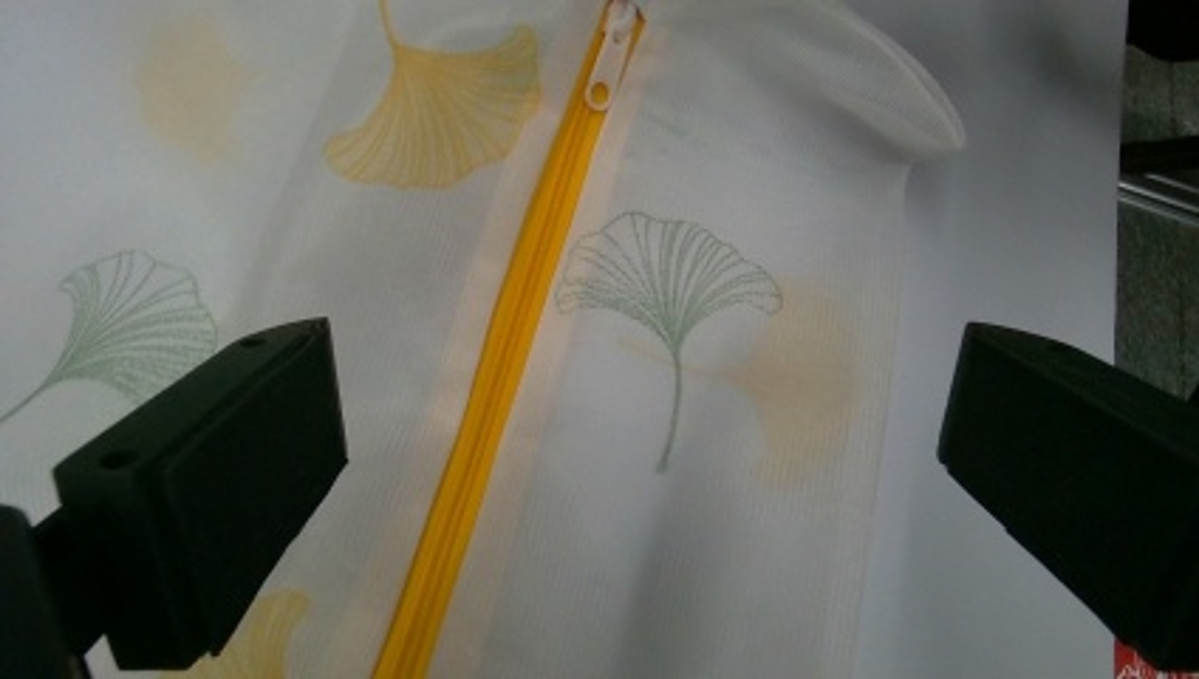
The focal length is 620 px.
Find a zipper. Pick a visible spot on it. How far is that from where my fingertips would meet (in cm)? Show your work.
Where the fingertips would meet: at (654, 350), depth: about 11.2 cm
Zipper: at (496, 383), depth: about 15.0 cm
Ahead = object depth - fingertip depth = 15.0 - 11.2 = 3.8 cm
Right of the fingertips: about -3.5 cm
Down from the fingertips: about 0.9 cm
Total distance = sqrt(ahead^2 + right^2 + down^2) = sqrt(3.8^2 + (-3.5)^2 + 0.9^2) = 5.2 cm
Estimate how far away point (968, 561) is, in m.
0.147
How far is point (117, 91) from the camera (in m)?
0.166
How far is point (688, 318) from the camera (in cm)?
16.1
